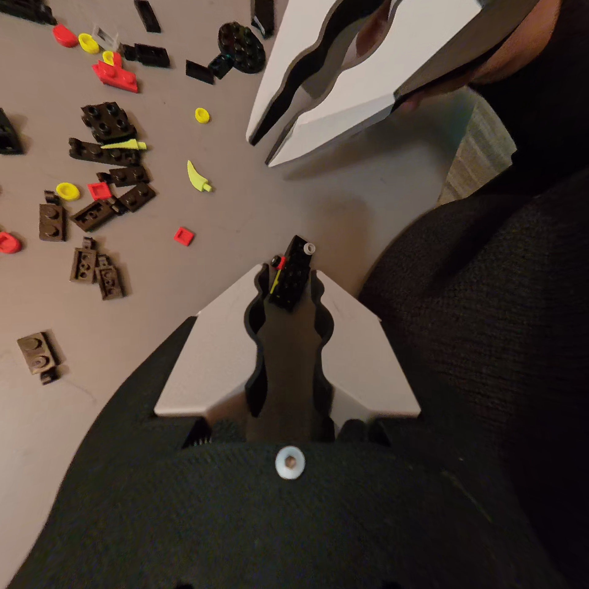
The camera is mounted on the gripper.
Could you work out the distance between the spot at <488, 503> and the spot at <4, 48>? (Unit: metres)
0.239 metres.
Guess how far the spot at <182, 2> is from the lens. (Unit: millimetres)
154 millimetres.
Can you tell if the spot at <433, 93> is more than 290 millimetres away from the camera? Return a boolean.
False
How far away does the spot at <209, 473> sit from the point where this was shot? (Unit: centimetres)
4.9 centimetres.
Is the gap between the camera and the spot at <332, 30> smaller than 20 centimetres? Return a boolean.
True
